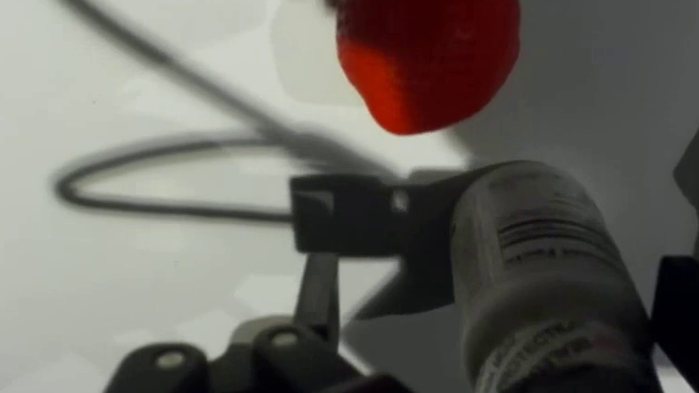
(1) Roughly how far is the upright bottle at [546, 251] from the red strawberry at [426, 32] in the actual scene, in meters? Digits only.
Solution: 0.065
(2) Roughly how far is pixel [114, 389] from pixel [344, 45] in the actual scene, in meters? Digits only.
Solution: 0.089
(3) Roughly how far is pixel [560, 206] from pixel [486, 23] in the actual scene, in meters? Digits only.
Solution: 0.066
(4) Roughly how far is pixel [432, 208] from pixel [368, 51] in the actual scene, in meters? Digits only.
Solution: 0.083
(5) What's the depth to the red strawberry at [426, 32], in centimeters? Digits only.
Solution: 14.3
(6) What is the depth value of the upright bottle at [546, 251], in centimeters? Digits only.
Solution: 17.0
